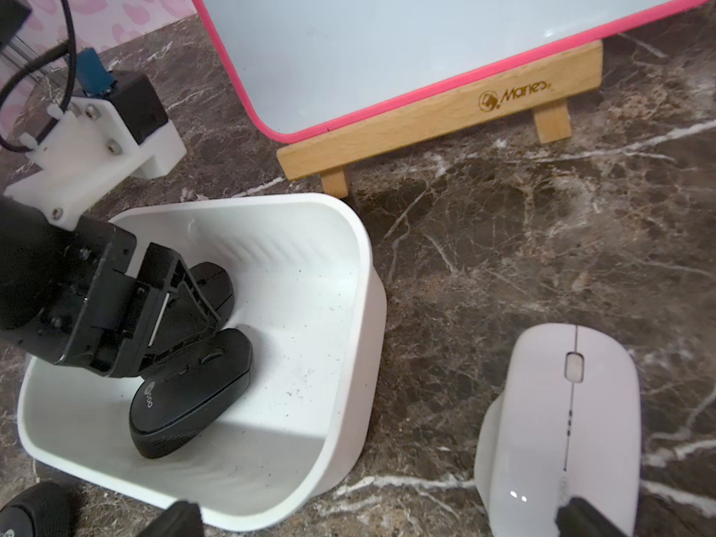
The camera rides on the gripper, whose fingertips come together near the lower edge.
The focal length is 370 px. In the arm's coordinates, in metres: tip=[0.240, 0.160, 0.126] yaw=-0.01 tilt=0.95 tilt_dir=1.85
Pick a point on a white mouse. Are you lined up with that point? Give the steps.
White mouse: pixel (567, 426)
Spot straight below the gripper: (455, 508)
Offset right in the image ≈ 0.057 m
Offset up in the image ≈ 0.032 m
Image right, in the arm's axes = (cos(yaw), sin(yaw)) = (cos(-0.01), sin(-0.01)) = (1.000, -0.010)
Image up, in the arm's axes = (-sin(yaw), cos(yaw)) = (0.010, 1.000)
Move = offset right × image right + offset up × image up = 0.057 × (1.000, -0.010) + 0.032 × (0.010, 1.000) = (0.057, 0.031) m
New position = tip + move = (0.240, 0.160) + (0.057, 0.031) = (0.297, 0.191) m
Distance to move = √(0.057² + 0.031²) = 0.065 m
Lined up (within 0.02 m)? 0.065 ≥ 0.02, so no
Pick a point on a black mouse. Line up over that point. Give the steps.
Black mouse: pixel (191, 398)
Spot straight below the gripper: (455, 508)
Offset right in the image ≈ -0.161 m
Offset up in the image ≈ 0.057 m
Image right, in the arm's axes = (cos(yaw), sin(yaw)) = (cos(-0.01), sin(-0.01)) = (1.000, -0.010)
Image up, in the arm's axes = (-sin(yaw), cos(yaw)) = (0.010, 1.000)
Move = offset right × image right + offset up × image up = -0.161 × (1.000, -0.010) + 0.057 × (0.010, 1.000) = (-0.160, 0.059) m
New position = tip + move = (0.240, 0.160) + (-0.160, 0.059) = (0.080, 0.219) m
Distance to move = √((-0.160)² + 0.059²) = 0.171 m
Lined up to begin with (within 0.02 m)? 0.171 ≥ 0.02, so no
